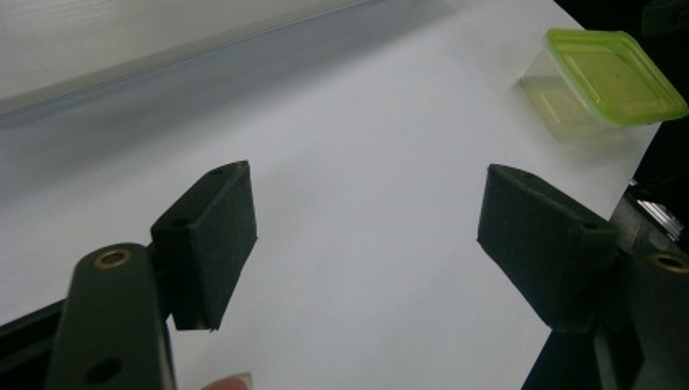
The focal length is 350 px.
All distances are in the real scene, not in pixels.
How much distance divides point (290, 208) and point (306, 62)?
0.123 m

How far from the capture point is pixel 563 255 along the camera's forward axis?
0.245 ft

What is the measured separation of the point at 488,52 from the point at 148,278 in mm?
385

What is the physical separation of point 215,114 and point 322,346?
0.150 m

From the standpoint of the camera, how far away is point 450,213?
24.7 cm

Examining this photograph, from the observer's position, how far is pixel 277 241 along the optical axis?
194 millimetres

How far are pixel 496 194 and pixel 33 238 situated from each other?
0.628ft

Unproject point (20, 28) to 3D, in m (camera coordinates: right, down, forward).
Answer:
(-0.169, -0.087, 0.184)

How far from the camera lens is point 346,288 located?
0.196 metres

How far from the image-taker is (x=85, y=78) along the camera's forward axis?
0.186 metres

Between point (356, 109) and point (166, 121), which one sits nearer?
point (166, 121)

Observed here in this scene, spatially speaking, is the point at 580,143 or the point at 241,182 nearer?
the point at 241,182

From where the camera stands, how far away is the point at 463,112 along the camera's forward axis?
303 mm

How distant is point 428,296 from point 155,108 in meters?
0.196

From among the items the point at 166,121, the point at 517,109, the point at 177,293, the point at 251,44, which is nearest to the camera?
the point at 177,293

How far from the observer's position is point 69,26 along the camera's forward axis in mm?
194

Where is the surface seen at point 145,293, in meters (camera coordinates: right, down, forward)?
(-0.034, 0.017, 0.061)

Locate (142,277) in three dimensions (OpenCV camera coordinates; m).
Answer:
(-0.037, 0.015, 0.065)

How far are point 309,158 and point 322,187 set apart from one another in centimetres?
2.2

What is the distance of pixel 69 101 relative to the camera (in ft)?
0.618

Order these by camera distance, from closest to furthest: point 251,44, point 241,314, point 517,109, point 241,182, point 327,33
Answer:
point 241,182, point 241,314, point 251,44, point 327,33, point 517,109

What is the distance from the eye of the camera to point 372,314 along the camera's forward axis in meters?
0.194
